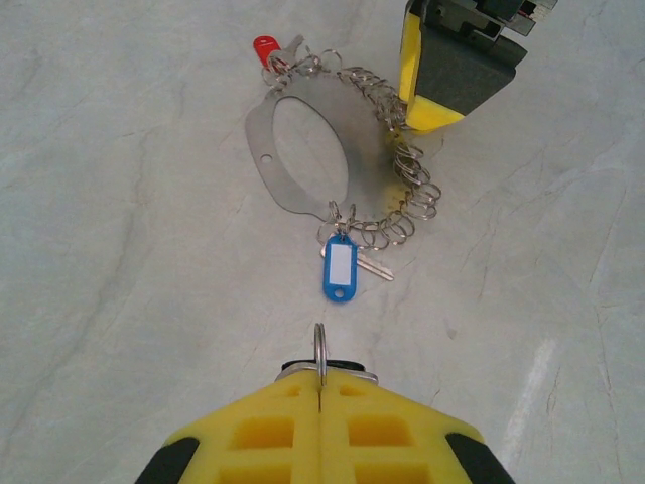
What's the hand-relative offset to the red tag located at (265, 44)?
a: 1.9 inches to the left, 3.1 inches up, 13.5 inches forward
b: 1.9 inches to the right, 3.1 inches up, 13.5 inches forward
c: 1.9 inches to the left, 3.1 inches down, 13.5 inches forward
d: 1.9 inches to the right, 3.1 inches down, 13.5 inches forward

a

how far left-right is the blue oblong plastic tag located at (341, 251) relative to the hand

0.6 inches to the right

how far forward must the claw go to be level with the blue oblong plastic tag located at (341, 251)
a: 6.8 inches
b: 4.3 inches

a

